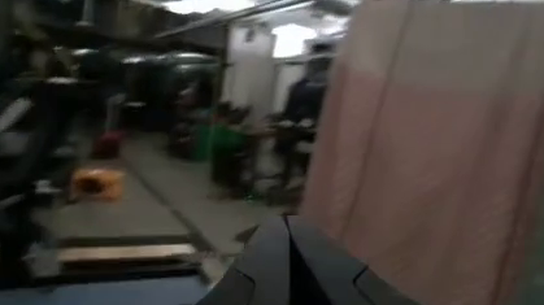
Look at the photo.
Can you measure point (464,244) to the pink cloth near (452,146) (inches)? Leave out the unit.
15.1
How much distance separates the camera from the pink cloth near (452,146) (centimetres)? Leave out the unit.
166.8
